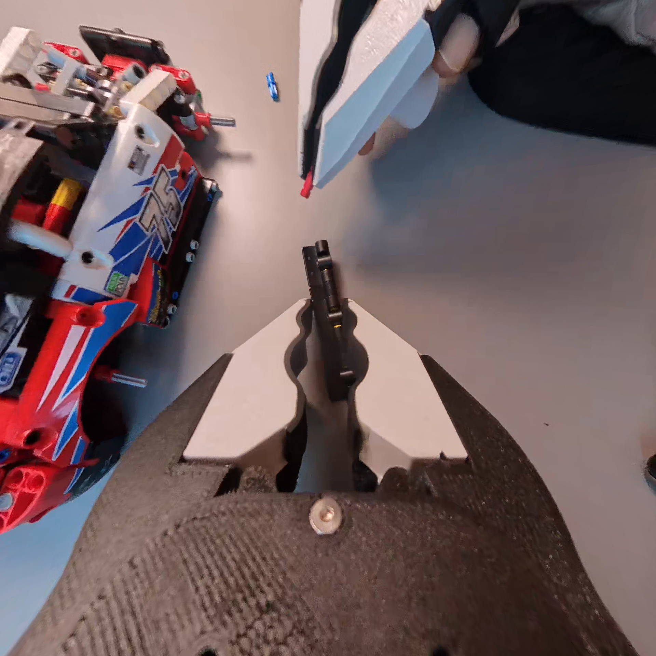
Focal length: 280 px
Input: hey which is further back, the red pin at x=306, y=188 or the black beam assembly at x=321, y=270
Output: the black beam assembly
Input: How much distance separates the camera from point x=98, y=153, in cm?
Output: approx. 13.2 centimeters
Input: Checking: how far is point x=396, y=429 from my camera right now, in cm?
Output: approx. 7.0 centimeters
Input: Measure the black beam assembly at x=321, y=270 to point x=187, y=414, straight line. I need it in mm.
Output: approx. 103 millimeters
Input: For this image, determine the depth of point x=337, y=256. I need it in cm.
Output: approx. 16.7 centimeters
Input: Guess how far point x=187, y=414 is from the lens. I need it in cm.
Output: approx. 7.4 centimeters
